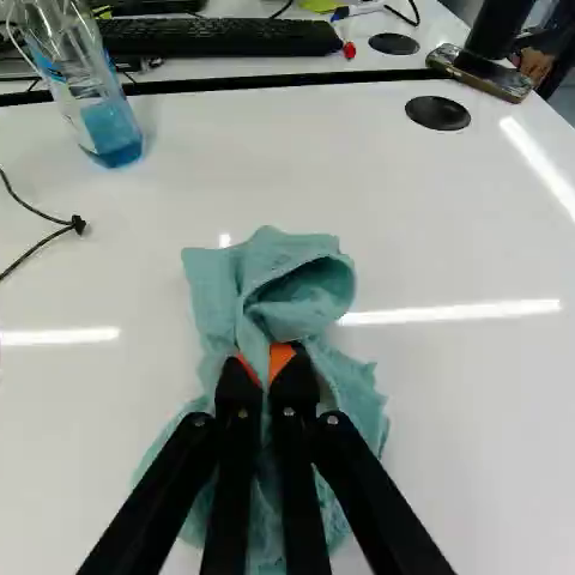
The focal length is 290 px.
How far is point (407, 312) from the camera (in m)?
0.25
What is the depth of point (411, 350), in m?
0.23
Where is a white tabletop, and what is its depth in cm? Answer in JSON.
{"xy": [518, 397], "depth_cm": 21.1}
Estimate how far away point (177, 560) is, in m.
0.16
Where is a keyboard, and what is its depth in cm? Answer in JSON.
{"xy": [229, 38], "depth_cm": 46.4}
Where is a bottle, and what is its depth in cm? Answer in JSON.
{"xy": [104, 113], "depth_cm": 29.8}
